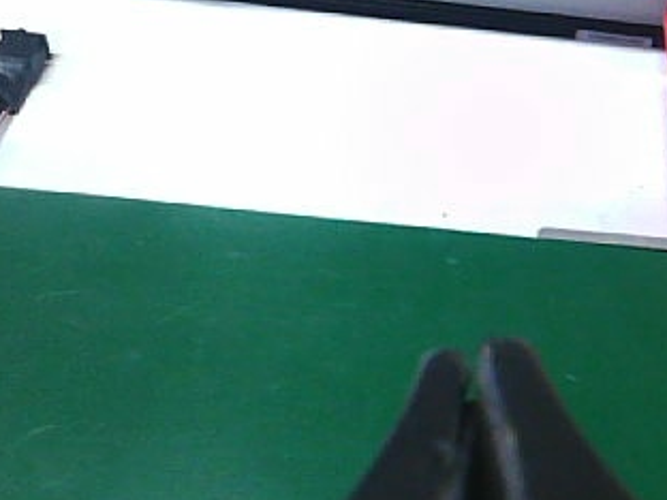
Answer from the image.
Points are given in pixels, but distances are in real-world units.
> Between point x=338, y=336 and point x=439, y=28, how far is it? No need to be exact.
Roughly 23cm.
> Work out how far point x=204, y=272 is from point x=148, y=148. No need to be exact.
Roughly 14cm.
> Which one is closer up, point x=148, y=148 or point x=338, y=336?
Point x=338, y=336.
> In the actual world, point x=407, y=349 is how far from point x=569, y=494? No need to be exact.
Roughly 25cm.
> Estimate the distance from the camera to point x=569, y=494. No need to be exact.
Roughly 8cm.
